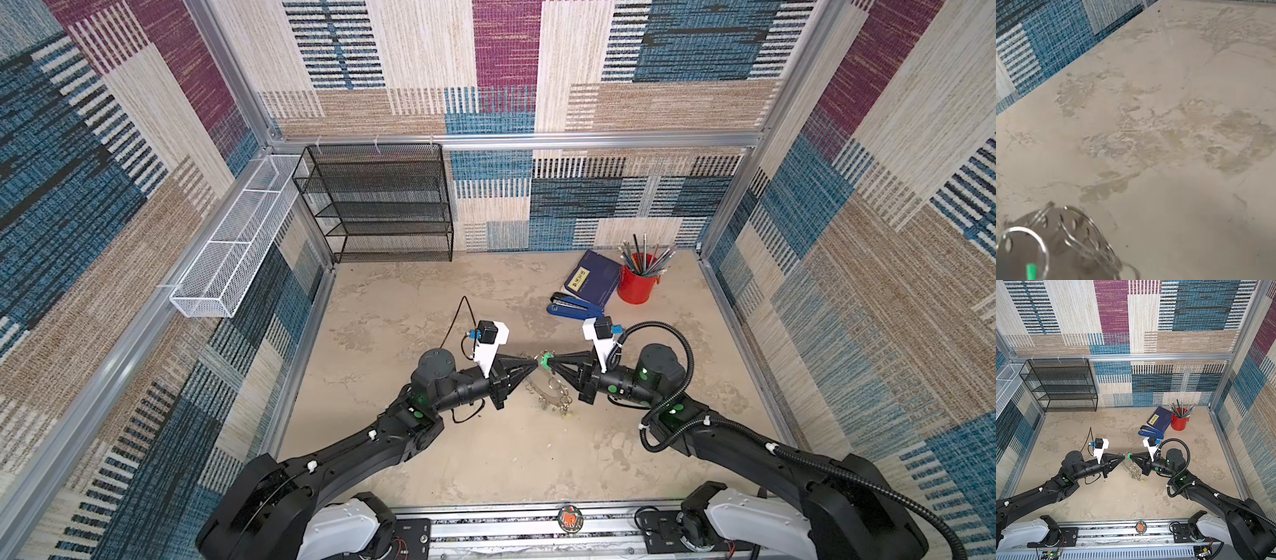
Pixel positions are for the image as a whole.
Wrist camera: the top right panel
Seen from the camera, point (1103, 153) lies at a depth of 19.6in.
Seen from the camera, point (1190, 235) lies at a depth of 14.9in.
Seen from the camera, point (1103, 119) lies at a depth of 21.8in.
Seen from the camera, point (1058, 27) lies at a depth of 30.0in.
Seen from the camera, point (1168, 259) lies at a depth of 14.4in.
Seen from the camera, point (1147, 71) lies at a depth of 24.2in.
